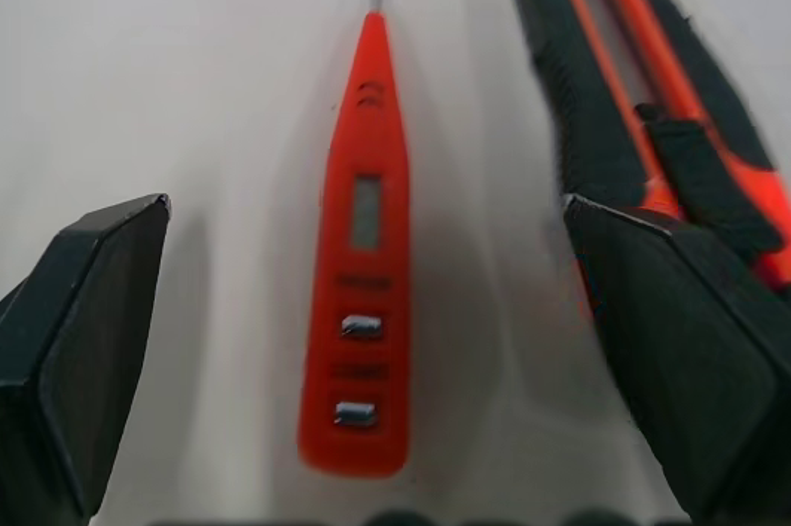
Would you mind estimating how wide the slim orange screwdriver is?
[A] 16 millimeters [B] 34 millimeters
[A]
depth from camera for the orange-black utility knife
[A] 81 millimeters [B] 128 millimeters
[B]
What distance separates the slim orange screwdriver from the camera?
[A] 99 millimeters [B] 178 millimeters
[A]
